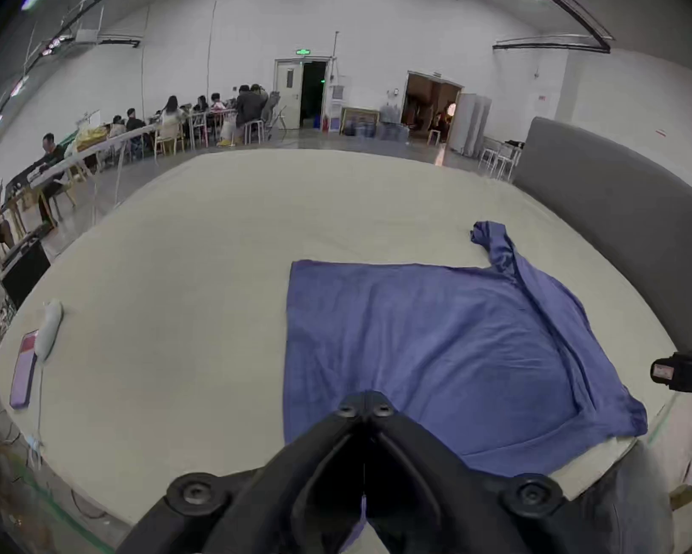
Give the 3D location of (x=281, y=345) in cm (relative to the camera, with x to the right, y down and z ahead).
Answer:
(-8.3, 8.7, 29.4)

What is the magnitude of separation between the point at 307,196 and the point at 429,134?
791.5 centimetres

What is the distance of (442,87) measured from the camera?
5390 millimetres

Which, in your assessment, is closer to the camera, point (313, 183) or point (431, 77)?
point (313, 183)

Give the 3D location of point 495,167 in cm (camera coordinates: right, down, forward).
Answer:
(364.1, -276.3, 485.9)

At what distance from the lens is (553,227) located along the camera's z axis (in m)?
0.794

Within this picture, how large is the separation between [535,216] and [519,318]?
32.52 inches

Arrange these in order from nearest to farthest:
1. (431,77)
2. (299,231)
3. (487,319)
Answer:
(487,319)
(299,231)
(431,77)

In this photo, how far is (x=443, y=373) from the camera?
269mm

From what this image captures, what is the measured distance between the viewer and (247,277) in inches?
15.36

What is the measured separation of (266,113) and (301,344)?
5316 millimetres

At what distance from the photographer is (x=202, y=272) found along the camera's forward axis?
0.391 meters

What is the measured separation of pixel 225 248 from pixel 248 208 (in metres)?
0.196

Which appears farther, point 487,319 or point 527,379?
point 487,319

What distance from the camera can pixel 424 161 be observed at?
165.94 inches

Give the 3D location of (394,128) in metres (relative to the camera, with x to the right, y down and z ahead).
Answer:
(1.182, -3.822, 5.422)

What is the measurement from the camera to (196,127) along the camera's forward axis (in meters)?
3.888

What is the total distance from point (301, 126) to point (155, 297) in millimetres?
7490

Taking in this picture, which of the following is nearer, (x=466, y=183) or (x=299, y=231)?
(x=299, y=231)

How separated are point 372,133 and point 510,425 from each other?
262.75 inches

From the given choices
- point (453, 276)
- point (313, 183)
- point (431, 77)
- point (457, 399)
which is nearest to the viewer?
point (457, 399)

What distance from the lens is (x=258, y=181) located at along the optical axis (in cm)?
78.2

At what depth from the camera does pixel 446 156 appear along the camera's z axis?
16.704 feet
